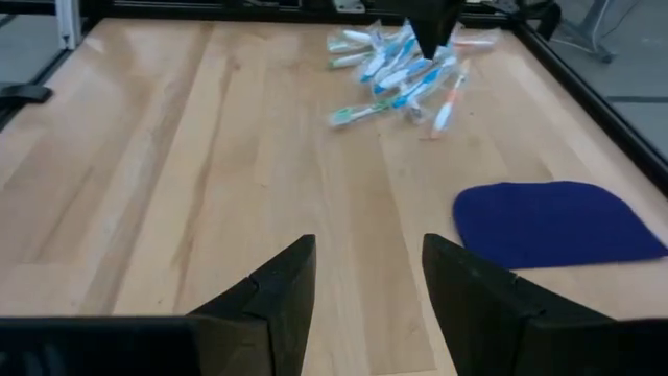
camera range to the point at (577, 62)	2351 mm
depth of the point at (329, 103)	437 mm
lens-to-point at (432, 192) distance	347 mm
measured depth of the point at (291, 66)	490 mm
the point at (21, 33) or the point at (551, 165) farther away	The point at (21, 33)
